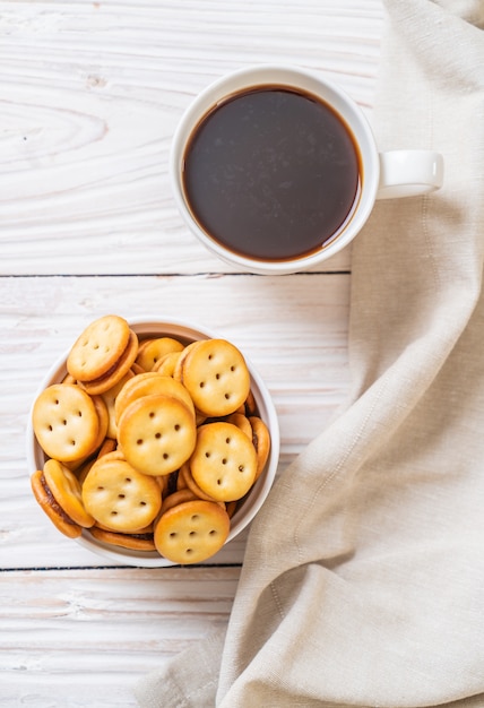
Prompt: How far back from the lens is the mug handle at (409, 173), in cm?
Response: 56 centimetres.

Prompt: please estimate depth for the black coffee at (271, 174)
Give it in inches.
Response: Somewhere near 23 inches.

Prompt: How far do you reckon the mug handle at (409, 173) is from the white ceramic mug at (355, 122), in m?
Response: Approximately 0.04 metres.

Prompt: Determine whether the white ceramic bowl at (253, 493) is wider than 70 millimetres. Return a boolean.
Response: true

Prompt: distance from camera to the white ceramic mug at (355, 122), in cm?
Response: Approximately 57 centimetres.

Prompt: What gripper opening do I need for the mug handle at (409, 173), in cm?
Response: It's about 3 centimetres across.

